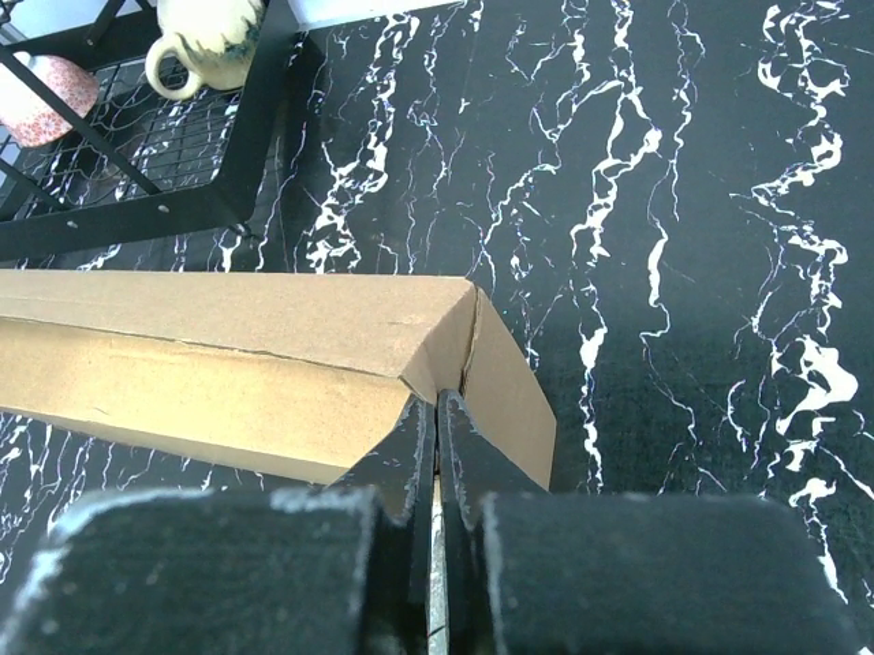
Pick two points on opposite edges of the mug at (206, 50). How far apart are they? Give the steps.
Real span ~ 9.5 cm
Edge pixels: (149, 50), (254, 50)
Apparent span = 254 - 149 = 105 px
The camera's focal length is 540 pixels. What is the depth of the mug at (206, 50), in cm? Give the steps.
Distance from the camera = focal length * real span / apparent span = 540 * 9.5 / 105 = 48.9 cm
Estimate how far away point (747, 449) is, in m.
0.287
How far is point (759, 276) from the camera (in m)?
0.320
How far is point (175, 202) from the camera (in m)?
0.432
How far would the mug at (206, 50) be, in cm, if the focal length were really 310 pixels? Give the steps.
Distance from the camera = focal length * real span / apparent span = 310 * 9.5 / 105 = 28.0 cm
